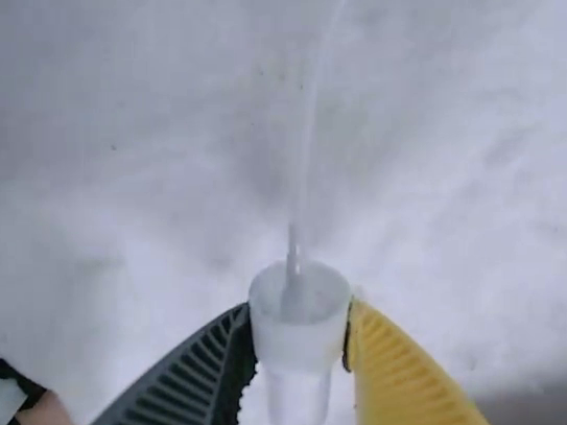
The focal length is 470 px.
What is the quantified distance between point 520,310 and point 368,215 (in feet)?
0.207

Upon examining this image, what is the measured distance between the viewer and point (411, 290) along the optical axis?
0.520 ft

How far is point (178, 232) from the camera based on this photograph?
0.153 m

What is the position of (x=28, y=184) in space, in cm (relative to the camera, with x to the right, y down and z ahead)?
(-7.9, -0.9, 14.9)

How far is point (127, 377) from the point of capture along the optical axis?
0.633 ft

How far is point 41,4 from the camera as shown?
12.1cm

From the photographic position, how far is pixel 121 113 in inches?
5.26

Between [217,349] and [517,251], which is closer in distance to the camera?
[217,349]

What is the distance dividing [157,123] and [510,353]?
0.465 feet

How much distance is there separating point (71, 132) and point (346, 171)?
80 millimetres

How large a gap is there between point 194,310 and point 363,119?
91 millimetres

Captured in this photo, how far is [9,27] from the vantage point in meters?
0.124

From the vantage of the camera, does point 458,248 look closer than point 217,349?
No

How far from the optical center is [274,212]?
14.6 centimetres

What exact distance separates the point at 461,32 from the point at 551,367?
4.89 inches

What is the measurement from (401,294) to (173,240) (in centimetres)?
7.8

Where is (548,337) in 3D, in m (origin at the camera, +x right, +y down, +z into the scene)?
(0.091, 0.043, 0.163)

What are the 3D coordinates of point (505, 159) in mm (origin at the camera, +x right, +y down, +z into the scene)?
(62, -15, 132)

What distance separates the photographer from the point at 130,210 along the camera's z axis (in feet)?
0.493

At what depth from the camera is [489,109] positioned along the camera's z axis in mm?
125
